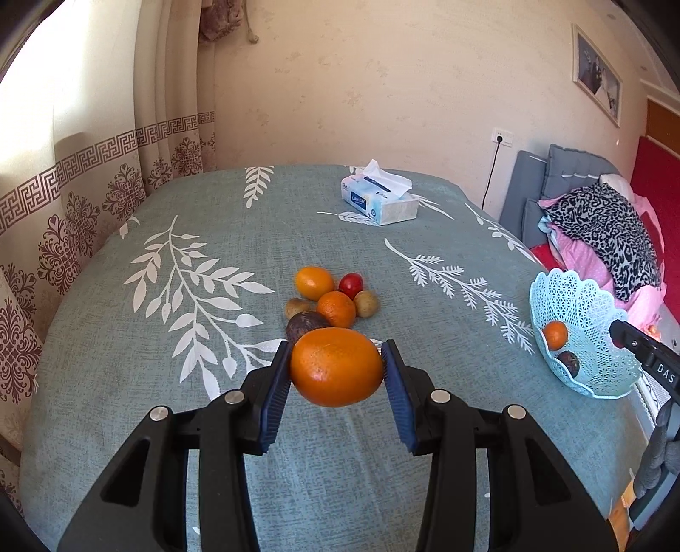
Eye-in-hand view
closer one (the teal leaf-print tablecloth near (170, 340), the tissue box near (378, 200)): teal leaf-print tablecloth
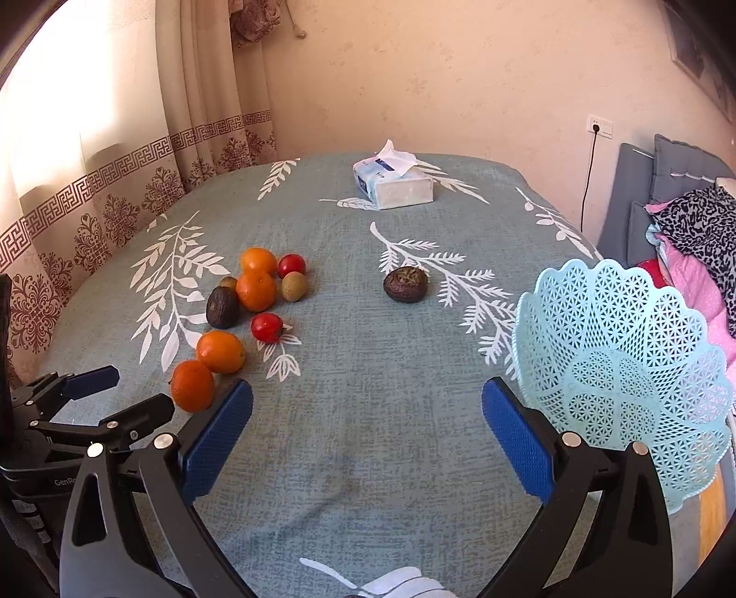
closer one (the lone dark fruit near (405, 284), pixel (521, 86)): lone dark fruit near (405, 284)
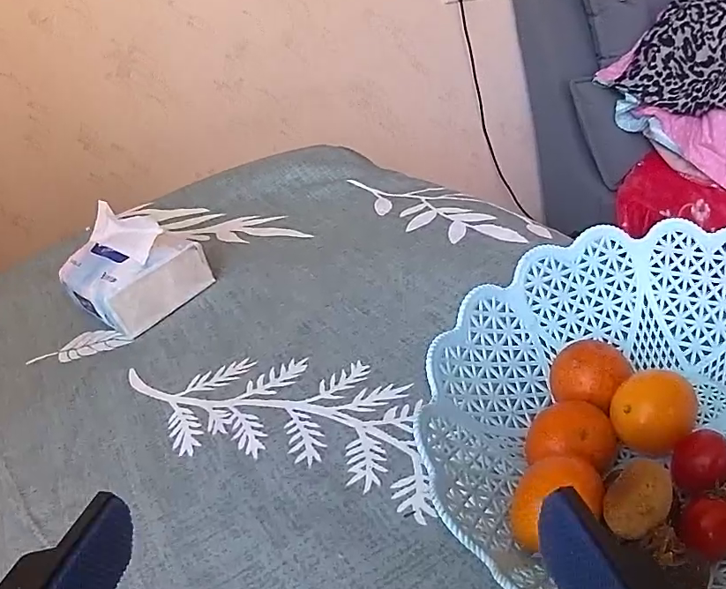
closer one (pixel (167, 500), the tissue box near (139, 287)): pixel (167, 500)
